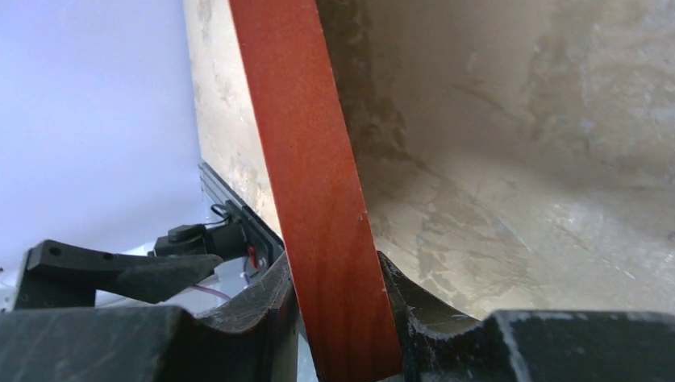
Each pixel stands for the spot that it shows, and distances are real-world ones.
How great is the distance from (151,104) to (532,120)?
2.445 feet

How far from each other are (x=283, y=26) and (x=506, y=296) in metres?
0.191

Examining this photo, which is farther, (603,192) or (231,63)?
(231,63)

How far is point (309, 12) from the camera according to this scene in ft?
0.314

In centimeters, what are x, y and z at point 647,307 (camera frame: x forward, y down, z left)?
(14.5, 5.0, -13.3)

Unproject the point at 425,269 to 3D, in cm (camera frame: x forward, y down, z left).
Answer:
(25.8, 5.8, -6.5)

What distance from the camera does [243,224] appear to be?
23.55 inches

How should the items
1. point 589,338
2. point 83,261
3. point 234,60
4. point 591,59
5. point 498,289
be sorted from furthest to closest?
point 234,60 → point 83,261 → point 498,289 → point 591,59 → point 589,338

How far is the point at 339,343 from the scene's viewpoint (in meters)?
0.084

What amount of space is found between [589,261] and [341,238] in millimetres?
139

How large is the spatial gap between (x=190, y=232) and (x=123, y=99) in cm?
35.0

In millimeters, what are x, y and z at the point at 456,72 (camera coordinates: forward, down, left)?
(197, -67, -68)

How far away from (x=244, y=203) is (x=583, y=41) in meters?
0.550

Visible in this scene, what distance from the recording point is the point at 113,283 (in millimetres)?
266

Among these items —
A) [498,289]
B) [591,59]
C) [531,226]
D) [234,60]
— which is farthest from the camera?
[234,60]

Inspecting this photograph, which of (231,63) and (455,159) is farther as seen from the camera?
(231,63)

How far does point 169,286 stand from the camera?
29.2cm

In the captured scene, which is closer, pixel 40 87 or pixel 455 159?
pixel 455 159

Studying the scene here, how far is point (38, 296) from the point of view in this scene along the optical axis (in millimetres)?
230

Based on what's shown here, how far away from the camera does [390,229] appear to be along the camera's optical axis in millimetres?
278

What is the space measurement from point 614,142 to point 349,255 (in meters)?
0.125

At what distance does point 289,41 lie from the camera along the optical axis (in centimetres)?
9.3

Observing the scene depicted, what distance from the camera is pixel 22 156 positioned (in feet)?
2.087
